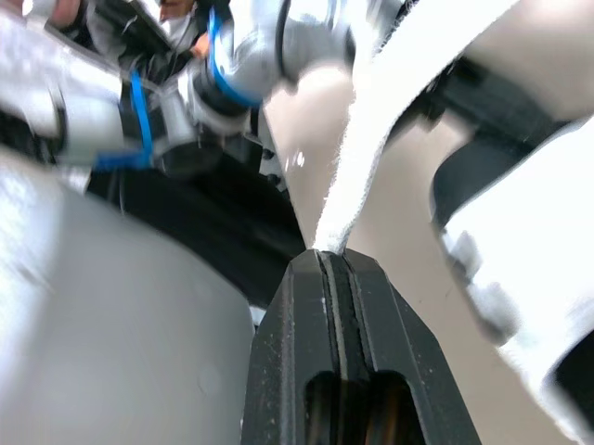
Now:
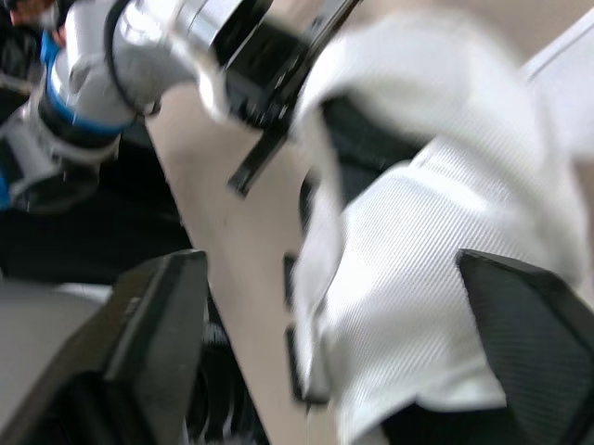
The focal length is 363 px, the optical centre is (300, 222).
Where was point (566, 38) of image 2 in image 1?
out of view
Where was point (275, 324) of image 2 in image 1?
hidden
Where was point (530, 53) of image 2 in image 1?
out of view
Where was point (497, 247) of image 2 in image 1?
out of view
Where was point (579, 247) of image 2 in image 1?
out of view
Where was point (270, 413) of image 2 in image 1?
hidden
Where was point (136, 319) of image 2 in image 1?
on the gripper
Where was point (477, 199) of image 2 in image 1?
out of view
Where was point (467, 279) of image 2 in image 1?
on the gripper
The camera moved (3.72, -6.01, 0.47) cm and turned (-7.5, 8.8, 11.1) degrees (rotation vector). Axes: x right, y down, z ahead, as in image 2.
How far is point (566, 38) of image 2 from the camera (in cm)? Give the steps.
Match in image 1: out of view, so can't triangulate
Depth by eye: about 15.5 cm
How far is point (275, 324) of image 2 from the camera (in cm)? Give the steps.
Match in image 1: hidden, so can't triangulate
Depth by eye: about 23.3 cm
